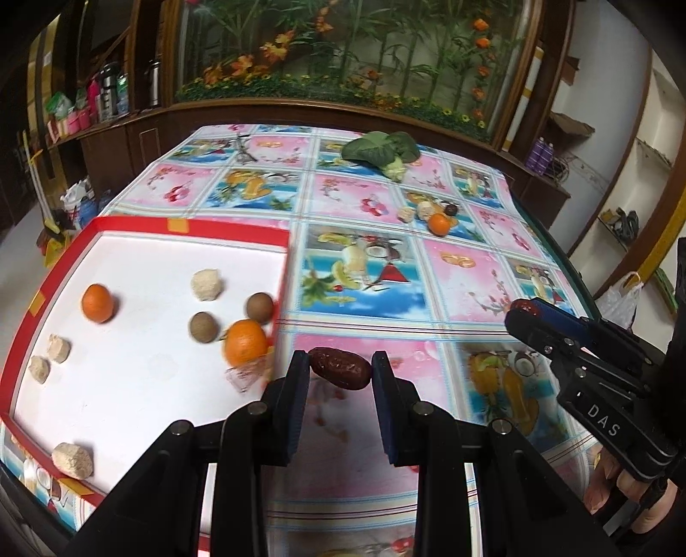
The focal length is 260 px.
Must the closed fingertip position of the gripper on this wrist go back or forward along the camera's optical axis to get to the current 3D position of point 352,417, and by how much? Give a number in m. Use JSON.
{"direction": "forward", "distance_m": 0.029}

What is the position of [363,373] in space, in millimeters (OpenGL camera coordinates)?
(10, -36, -109)

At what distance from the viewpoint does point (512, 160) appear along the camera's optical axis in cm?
107.3

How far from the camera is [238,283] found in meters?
0.212

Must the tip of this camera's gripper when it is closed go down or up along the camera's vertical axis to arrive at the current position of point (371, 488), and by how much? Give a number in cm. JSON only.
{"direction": "down", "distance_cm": 8.6}

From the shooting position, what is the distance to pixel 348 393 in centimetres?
17.1

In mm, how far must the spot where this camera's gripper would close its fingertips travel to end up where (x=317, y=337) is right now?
68

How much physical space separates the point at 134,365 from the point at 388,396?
17.4 cm

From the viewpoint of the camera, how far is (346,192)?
35.6cm

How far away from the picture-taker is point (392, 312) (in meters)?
0.226

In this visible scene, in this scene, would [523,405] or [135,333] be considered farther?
[523,405]

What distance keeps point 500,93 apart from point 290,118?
1088mm

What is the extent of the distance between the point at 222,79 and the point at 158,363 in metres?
1.307

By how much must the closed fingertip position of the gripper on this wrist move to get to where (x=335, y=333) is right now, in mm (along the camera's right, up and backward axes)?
(-3, 1, -72)

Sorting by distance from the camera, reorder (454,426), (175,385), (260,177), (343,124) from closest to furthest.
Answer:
1. (454,426)
2. (175,385)
3. (260,177)
4. (343,124)

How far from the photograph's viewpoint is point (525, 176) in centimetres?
104.5

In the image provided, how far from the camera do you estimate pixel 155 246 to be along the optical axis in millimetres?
220

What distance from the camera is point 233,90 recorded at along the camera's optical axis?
883 millimetres

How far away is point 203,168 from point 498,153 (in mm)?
1374

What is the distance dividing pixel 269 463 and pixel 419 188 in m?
0.447

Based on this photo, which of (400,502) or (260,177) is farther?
(260,177)

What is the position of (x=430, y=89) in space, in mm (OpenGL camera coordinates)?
(438, 977, -957)

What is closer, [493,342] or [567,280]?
[493,342]

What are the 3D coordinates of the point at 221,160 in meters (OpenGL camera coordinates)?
(-0.201, 0.220, -0.379)

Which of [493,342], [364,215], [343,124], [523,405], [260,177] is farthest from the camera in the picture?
[343,124]

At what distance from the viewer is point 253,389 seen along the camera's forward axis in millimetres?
140

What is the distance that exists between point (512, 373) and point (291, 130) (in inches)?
21.70
